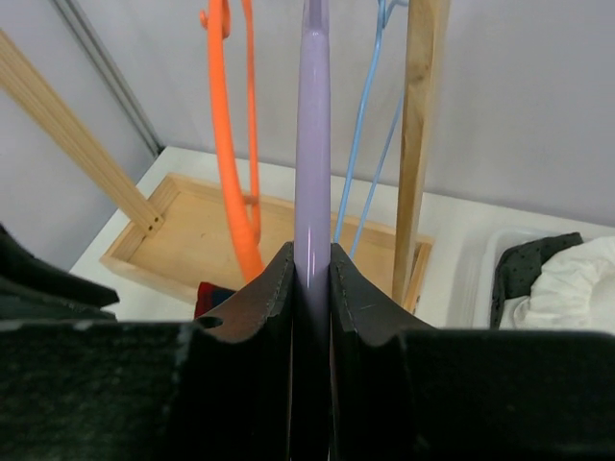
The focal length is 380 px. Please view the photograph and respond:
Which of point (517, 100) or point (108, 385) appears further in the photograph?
point (517, 100)

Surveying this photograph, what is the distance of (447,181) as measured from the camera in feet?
2.37

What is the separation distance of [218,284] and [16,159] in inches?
17.43

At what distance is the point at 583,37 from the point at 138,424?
0.60 m

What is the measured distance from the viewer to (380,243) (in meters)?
0.68

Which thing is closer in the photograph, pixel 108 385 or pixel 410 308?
pixel 108 385

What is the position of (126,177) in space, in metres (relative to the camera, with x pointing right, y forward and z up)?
(-0.332, 0.701, 0.085)

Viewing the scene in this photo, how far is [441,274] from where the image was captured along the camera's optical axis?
64.9 cm

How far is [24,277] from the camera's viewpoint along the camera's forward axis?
31.7 cm

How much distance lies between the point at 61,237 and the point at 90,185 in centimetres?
13.3

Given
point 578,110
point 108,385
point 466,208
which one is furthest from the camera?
point 466,208

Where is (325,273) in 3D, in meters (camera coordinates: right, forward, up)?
(0.007, 0.116, -0.016)

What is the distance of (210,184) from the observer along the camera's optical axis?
32.55 inches

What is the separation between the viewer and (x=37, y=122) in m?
0.54

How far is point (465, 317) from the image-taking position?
59.2 cm

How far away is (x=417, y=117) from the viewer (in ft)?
0.87

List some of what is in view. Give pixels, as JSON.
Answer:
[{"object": "pale blue hanger", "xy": [361, 121]}]

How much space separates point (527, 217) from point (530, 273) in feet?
0.64
